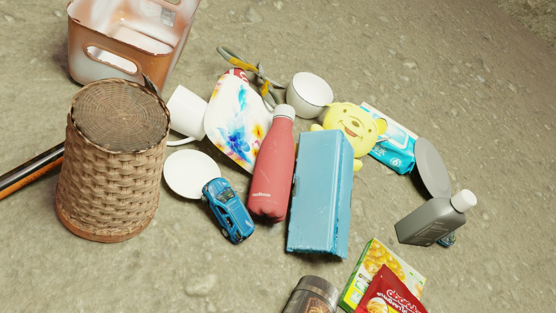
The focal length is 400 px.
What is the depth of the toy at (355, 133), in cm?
87.2
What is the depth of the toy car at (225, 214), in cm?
68.8
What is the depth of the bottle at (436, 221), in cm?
81.9
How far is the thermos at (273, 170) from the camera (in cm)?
75.9
